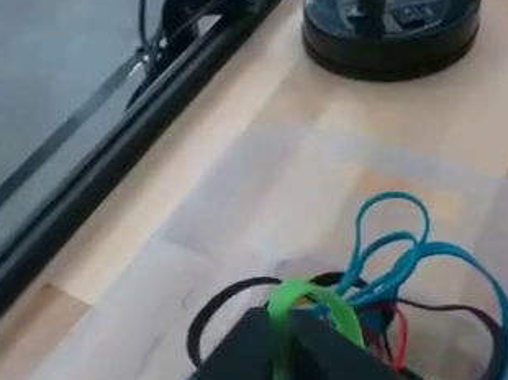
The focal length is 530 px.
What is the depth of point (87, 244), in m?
0.319
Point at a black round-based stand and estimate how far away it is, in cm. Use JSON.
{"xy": [392, 38], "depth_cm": 35.0}
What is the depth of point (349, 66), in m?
0.369
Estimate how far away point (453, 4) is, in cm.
36.4
